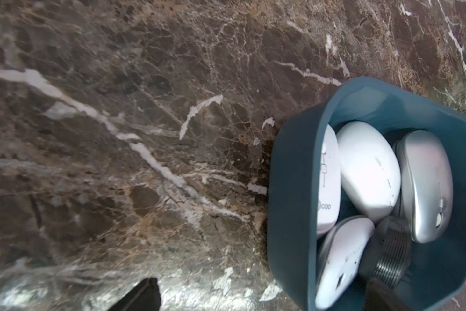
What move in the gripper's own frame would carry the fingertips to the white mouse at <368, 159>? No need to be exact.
9cm to the right, then 1cm up, then 11cm forward.
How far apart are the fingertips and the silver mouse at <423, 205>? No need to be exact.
20cm.
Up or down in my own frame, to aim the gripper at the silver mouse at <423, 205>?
Down.
